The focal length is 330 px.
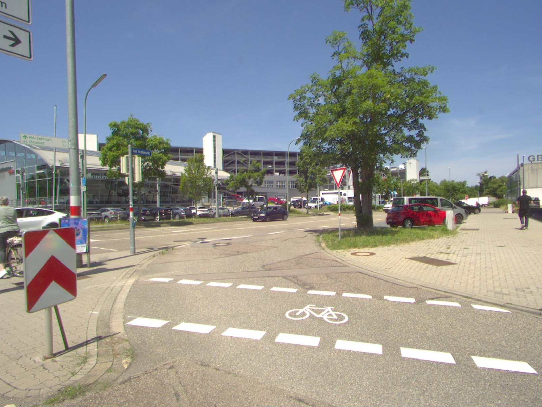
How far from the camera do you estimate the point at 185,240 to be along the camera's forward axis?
1547cm

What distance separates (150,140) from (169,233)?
8793 mm

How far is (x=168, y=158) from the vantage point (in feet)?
90.8

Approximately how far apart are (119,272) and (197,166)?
27447mm

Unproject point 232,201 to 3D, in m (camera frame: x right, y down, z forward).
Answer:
(-6.10, -0.25, 52.66)

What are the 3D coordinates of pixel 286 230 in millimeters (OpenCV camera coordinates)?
(1012, 1672, 21521)

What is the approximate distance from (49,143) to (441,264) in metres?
10.3

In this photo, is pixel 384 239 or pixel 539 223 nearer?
pixel 384 239

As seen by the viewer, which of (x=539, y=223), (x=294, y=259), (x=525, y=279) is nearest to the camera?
(x=525, y=279)

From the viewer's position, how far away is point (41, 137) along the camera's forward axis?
8119mm

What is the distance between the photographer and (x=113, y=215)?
30.6m

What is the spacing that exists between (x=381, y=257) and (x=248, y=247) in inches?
197

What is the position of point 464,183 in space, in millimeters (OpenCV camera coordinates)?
(39744, -3815, 68579)

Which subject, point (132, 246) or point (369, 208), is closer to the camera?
point (132, 246)

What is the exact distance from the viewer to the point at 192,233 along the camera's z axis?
63.4 ft

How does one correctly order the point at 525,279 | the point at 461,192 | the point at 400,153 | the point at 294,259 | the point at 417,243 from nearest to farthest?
the point at 525,279 → the point at 294,259 → the point at 417,243 → the point at 400,153 → the point at 461,192

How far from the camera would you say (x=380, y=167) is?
47.3ft

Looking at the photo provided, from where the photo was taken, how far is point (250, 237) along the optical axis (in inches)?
662

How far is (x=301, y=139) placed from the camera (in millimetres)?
17661

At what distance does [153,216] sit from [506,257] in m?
30.7

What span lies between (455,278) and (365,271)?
1.95m

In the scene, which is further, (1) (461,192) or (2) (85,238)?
(1) (461,192)

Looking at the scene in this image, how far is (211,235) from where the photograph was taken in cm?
1765
